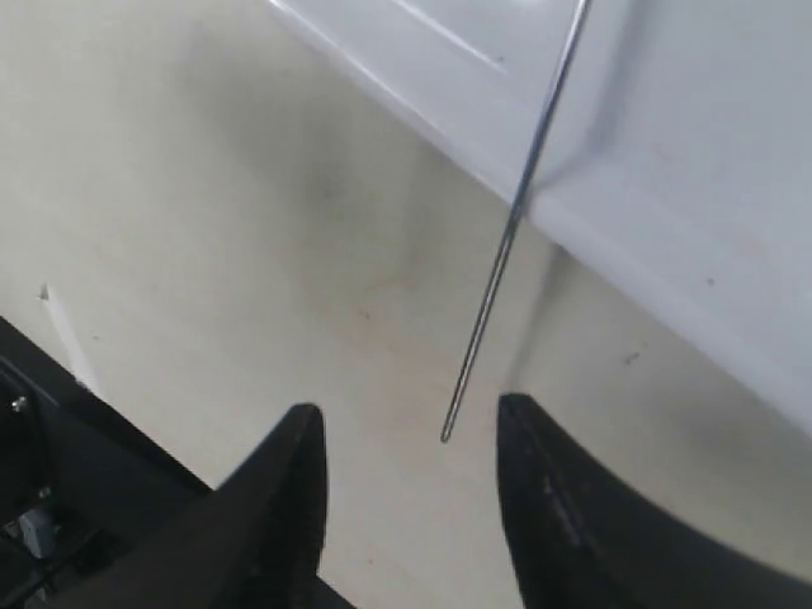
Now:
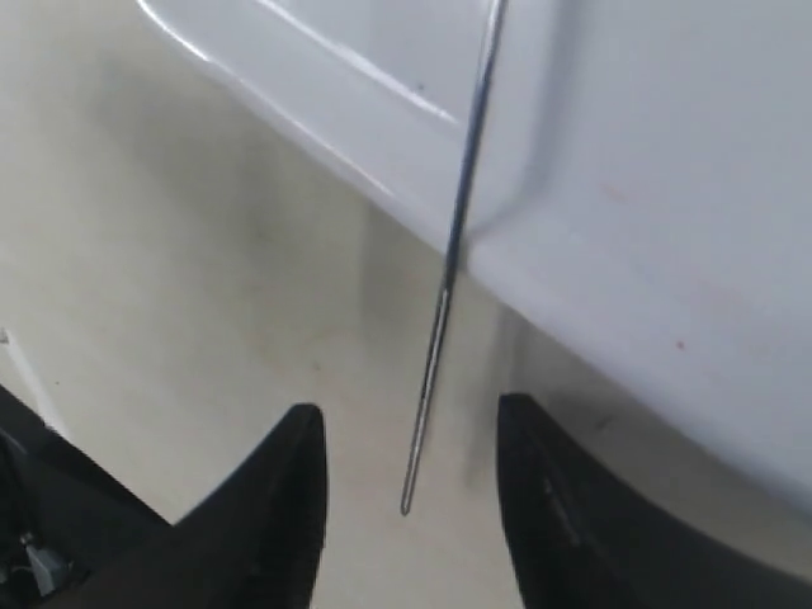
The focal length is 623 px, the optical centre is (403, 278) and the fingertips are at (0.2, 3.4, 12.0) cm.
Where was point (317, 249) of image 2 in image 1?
[384, 203]
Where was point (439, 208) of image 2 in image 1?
[510, 164]
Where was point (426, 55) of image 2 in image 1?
[509, 31]
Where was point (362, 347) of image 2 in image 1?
[416, 294]
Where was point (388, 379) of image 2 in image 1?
[437, 322]
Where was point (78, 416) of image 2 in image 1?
[112, 372]
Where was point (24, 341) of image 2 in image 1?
[64, 296]
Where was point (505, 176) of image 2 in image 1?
[570, 136]
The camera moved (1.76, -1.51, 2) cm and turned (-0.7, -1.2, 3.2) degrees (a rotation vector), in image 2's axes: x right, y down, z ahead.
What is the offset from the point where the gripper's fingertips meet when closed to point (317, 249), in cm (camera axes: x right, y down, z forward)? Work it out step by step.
Same point in image 1: (384, 203)
Lens distortion: small
Corrected for the turn = (384, 203) rotated by (0.7, 1.2, -3.2) degrees = (393, 196)
Shift in x = 393 - 317 = 76 px
Pixels from centre = 393 - 403 = -10 px
Depth = (focal length * move right - pixels from centre * move ahead) / shift = (623 * 1.76 - (-10) * 2) / 76 = (1096.48 - (-20)) / 76 = 1116.48 / 76 = 14.7 cm
Right of the camera = (x - centre x) * depth / focal length = (317 - 403) * 14.7 / 623 = -2.0 cm
Down from the camera = (y - centre y) * depth / focal length = (249 - 278) * 14.7 / 623 = -0.7 cm
From the fingertips = (right, down, depth) - fingertips = (-2.0, -0.7, 14.7) - (0.2, 3.4, 12.0) = (-2.2, -4.1, 2.7) cm
Between the fingers? no
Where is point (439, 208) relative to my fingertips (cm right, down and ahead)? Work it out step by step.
Same point in image 1: (510, 164)
Lens distortion: small
Corrected for the turn = (510, 164) rotated by (0.7, 1.2, -3.2) degrees = (517, 149)
Shift in x = 517 - 439 = 78 px
Pixels from centre = 517 - 403 = 114 px
Depth = (focal length * move right - pixels from centre * move ahead) / shift = (623 * 1.76 - 114 * 2) / 78 = (1096.48 - 228) / 78 = 868.48 / 78 = 11.1 cm
Right of the camera = (x - centre x) * depth / focal length = (439 - 403) * 11.1 / 623 = 0.6 cm
Down from the camera = (y - centre y) * depth / focal length = (208 - 278) * 11.1 / 623 = -1.2 cm
From the fingertips = (right, down, depth) - fingertips = (0.6, -1.2, 11.1) - (0.2, 3.4, 12.0) = (0.4, -4.6, -0.9) cm
Between the fingers? no
